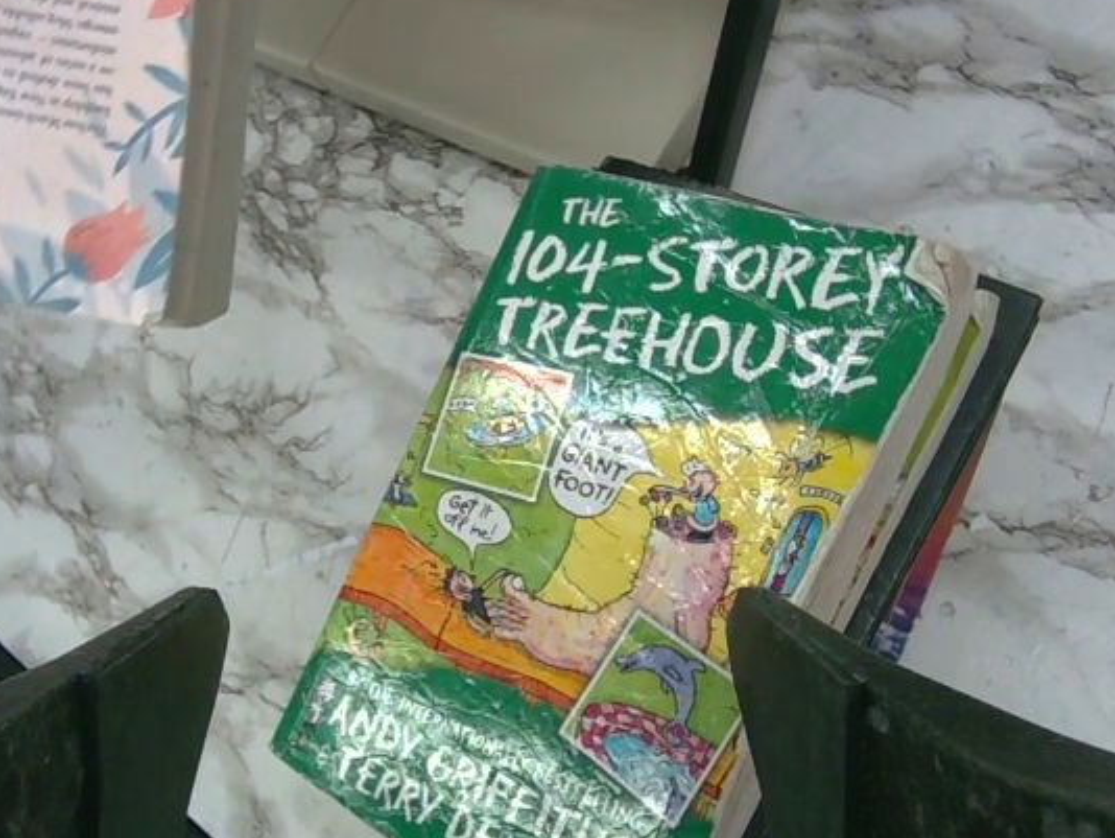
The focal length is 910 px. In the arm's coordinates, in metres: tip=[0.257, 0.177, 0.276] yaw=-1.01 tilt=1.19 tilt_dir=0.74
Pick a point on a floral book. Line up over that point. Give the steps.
Floral book: pixel (5, 122)
Going straight down, the gripper lands at: (623, 655)
Offset right in the image: about -0.119 m
Offset up in the image: about 0.122 m
Image right, in the arm's axes = (cos(yaw), sin(yaw)) = (cos(-1.01), sin(-1.01)) = (0.532, -0.847)
Image up, in the arm's axes = (-sin(yaw), cos(yaw)) = (0.847, 0.532)
Move = offset right * image right + offset up * image up = -0.119 * (0.532, -0.847) + 0.122 * (0.847, 0.532) = (0.040, 0.166) m
Goal = tip + move = (0.257, 0.177) + (0.040, 0.166) = (0.297, 0.343) m
Length of the move = sqrt(0.040^2 + 0.166^2) = 0.171 m
Lined up already (within 0.02 m)? 0.171 >= 0.02, so no
